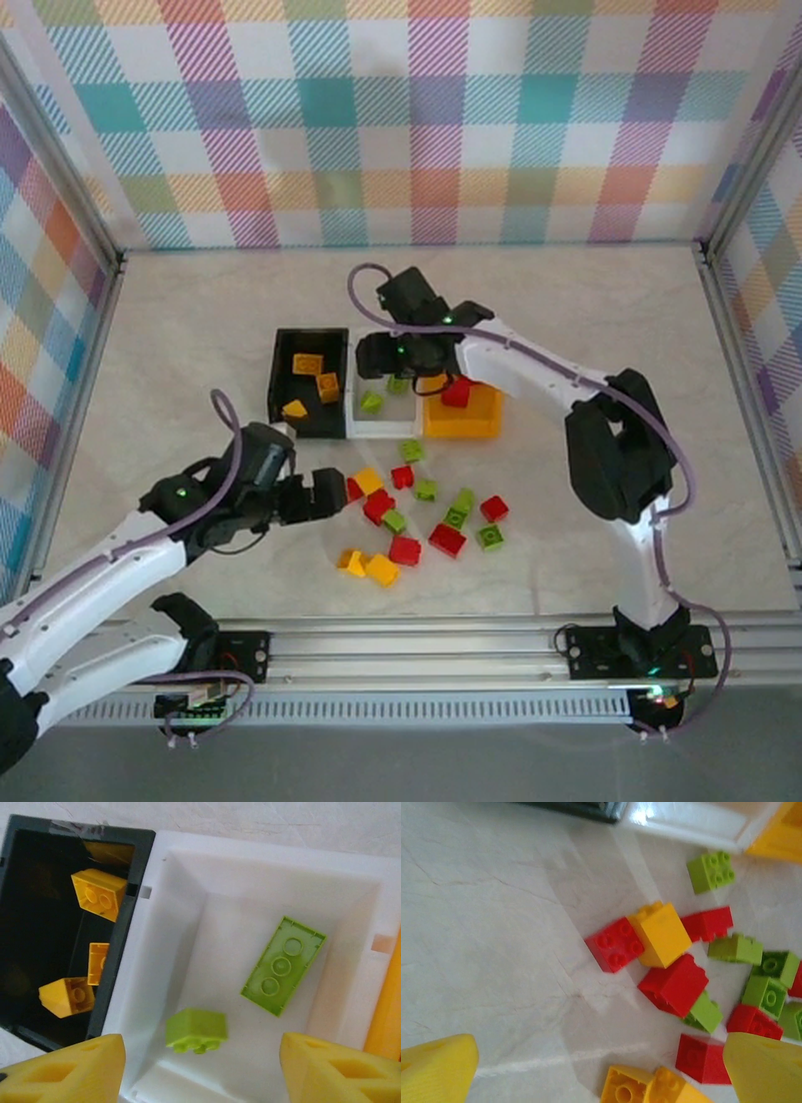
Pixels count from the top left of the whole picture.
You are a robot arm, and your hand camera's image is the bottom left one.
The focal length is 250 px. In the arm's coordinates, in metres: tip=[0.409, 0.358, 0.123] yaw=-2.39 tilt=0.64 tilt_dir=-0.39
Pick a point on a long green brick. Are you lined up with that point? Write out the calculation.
Long green brick: at (283, 965)
Going straight down, the gripper lands at: (240, 1013)
Gap right in the picture ~ 0.033 m
Gap up in the picture ~ 0.035 m
Picture right, in the arm's axes = (cos(yaw), sin(yaw)) = (cos(-2.39), sin(-2.39)) = (-0.731, -0.683)
Picture up, in the arm's axes = (-sin(yaw), cos(yaw)) = (0.683, -0.731)
Move = gap right * picture right + gap up * picture up = 0.033 * (-0.731, -0.683) + 0.035 * (0.683, -0.731) = (0.000, -0.048) m
New position = tip + move = (0.409, 0.358) + (0.000, -0.048) = (0.409, 0.310) m
Distance to move = sqrt(0.000**2 + (-0.048)**2) = 0.048 m
Lined up (within 0.02 m)? 0.048 >= 0.02, so no
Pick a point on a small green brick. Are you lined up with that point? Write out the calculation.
Small green brick: at (195, 1029)
Going straight down, the gripper lands at: (240, 1013)
Gap right in the picture ~ -0.027 m
Gap up in the picture ~ -0.008 m
Picture right, in the arm's axes = (cos(yaw), sin(yaw)) = (cos(-2.39), sin(-2.39)) = (-0.731, -0.683)
Picture up, in the arm's axes = (-sin(yaw), cos(yaw)) = (0.683, -0.731)
Move = gap right * picture right + gap up * picture up = -0.027 * (-0.731, -0.683) + (-0.008) * (0.683, -0.731) = (0.014, 0.024) m
New position = tip + move = (0.409, 0.358) + (0.014, 0.024) = (0.423, 0.382) m
Distance to move = sqrt(0.014**2 + 0.024**2) = 0.028 m
Lined up (within 0.02 m)? 0.028 >= 0.02, so no
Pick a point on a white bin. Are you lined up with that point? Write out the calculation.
White bin: at (169, 883)
Going straight down, the gripper lands at: (240, 1013)
Gap right in the picture ~ -0.028 m
Gap up in the picture ~ 0.081 m
Picture right, in the arm's axes = (cos(yaw), sin(yaw)) = (cos(-2.39), sin(-2.39)) = (-0.731, -0.683)
Picture up, in the arm's axes = (-sin(yaw), cos(yaw)) = (0.683, -0.731)
Move = gap right * picture right + gap up * picture up = -0.028 * (-0.731, -0.683) + 0.081 * (0.683, -0.731) = (0.076, -0.040) m
New position = tip + move = (0.409, 0.358) + (0.076, -0.040) = (0.485, 0.318) m
Distance to move = sqrt(0.076**2 + (-0.040)**2) = 0.086 m
Lined up (within 0.02 m)? 0.086 >= 0.02, so no
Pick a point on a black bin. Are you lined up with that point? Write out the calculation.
Black bin: at (116, 971)
Going straight down, the gripper lands at: (240, 1013)
Gap right in the picture ~ -0.058 m
Gap up in the picture ~ 0.031 m
Picture right, in the arm's axes = (cos(yaw), sin(yaw)) = (cos(-2.39), sin(-2.39)) = (-0.731, -0.683)
Picture up, in the arm's axes = (-sin(yaw), cos(yaw)) = (0.683, -0.731)
Move = gap right * picture right + gap up * picture up = -0.058 * (-0.731, -0.683) + 0.031 * (0.683, -0.731) = (0.064, 0.017) m
New position = tip + move = (0.409, 0.358) + (0.064, 0.017) = (0.473, 0.375) m
Distance to move = sqrt(0.064**2 + 0.017**2) = 0.066 m
Lined up (within 0.02 m)? 0.066 >= 0.02, so no
